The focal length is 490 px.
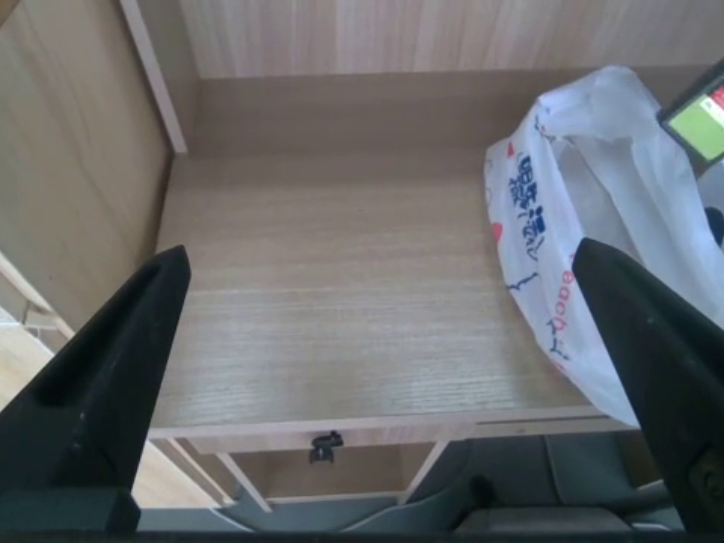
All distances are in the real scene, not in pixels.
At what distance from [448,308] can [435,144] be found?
0.759 feet

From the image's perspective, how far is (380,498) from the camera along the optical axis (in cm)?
103.5

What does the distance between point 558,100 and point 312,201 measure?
0.278m

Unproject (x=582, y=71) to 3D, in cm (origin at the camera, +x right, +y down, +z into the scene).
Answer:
(30.5, -27.7, 71.5)

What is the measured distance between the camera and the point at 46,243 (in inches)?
13.60

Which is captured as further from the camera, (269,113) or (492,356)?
(269,113)

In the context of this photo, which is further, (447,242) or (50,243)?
(447,242)

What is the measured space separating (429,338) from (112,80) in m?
0.373

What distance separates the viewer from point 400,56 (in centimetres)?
67.2

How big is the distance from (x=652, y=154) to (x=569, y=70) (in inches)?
9.98

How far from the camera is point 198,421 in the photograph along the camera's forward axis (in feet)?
1.337

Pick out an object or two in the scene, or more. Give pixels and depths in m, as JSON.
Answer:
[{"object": "shopping bag", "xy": [607, 227], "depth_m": 0.549}]

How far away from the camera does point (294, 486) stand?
3.101 feet

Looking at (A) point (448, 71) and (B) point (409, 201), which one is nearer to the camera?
(B) point (409, 201)

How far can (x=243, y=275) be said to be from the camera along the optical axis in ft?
1.613

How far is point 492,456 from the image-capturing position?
1.106 meters

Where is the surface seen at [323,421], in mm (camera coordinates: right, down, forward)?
(-33, 127, 416)

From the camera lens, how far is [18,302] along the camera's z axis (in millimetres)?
331
